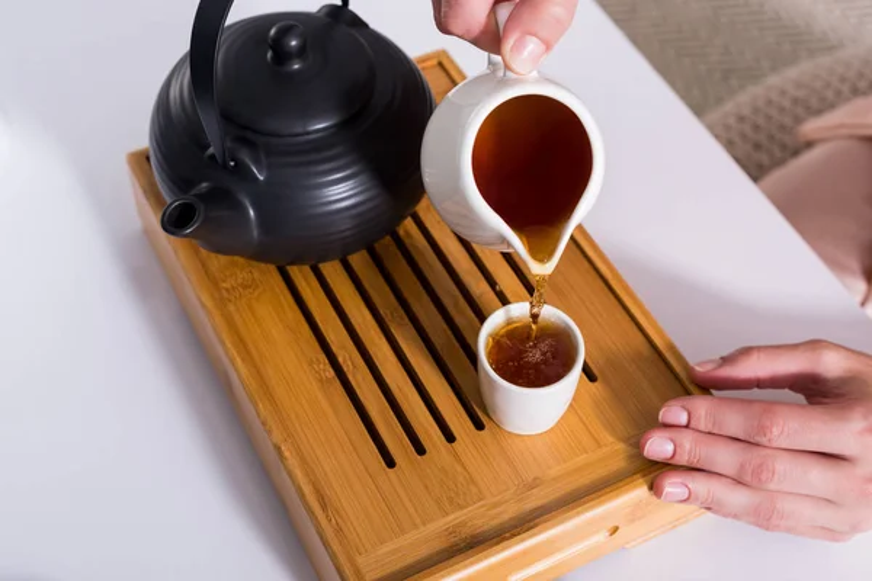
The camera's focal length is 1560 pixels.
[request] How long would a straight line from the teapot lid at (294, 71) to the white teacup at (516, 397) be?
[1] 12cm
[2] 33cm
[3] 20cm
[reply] 3
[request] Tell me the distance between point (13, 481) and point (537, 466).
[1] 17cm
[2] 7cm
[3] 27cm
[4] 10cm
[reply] 3
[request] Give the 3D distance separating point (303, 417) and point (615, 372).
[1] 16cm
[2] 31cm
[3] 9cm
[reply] 1
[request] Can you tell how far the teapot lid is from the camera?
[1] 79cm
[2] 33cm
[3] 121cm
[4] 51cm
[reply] 1
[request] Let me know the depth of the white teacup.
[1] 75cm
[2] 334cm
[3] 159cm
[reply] 1
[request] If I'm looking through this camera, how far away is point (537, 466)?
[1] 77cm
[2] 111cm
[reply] 1
